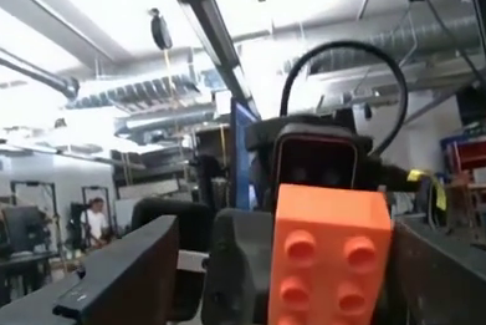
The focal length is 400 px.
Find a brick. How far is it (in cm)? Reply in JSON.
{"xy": [330, 282], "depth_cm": 11.6}
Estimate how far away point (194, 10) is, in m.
2.255
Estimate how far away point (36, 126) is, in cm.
483.1
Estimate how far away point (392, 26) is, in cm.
411.9
